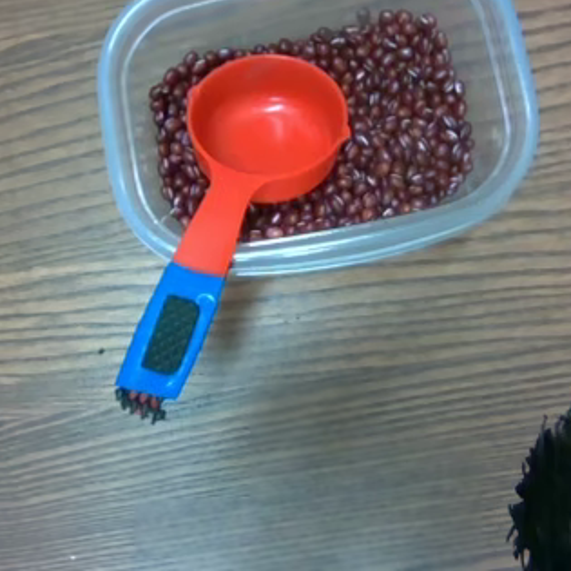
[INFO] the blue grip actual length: 43 mm
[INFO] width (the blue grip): 22 mm
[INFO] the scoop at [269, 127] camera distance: 261 mm
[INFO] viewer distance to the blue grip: 202 mm
